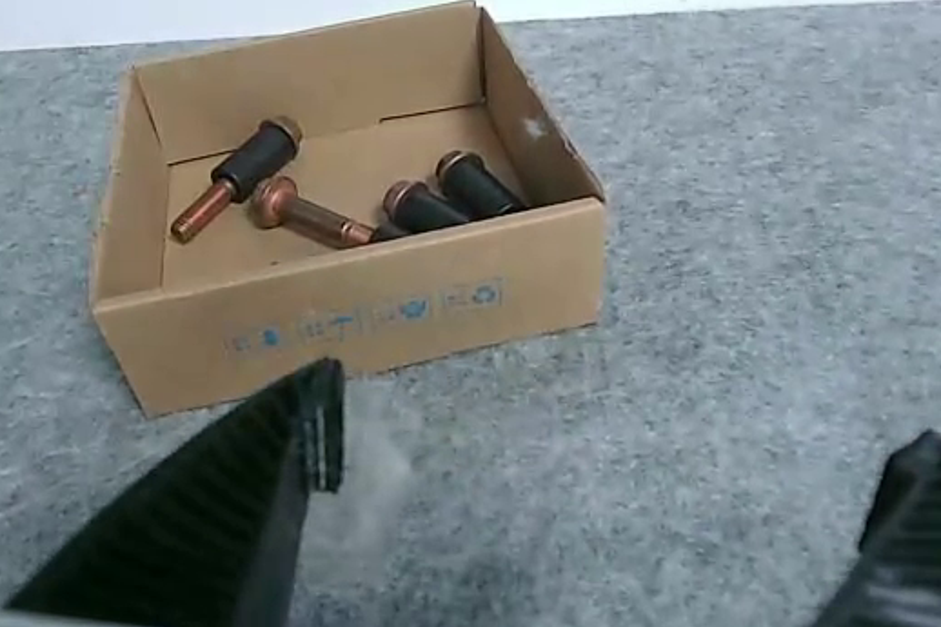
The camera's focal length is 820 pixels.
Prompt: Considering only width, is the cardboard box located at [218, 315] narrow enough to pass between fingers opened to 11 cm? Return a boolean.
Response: False

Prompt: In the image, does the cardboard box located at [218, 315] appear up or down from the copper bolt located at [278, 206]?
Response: down

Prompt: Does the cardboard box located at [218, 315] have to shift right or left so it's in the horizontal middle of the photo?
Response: right

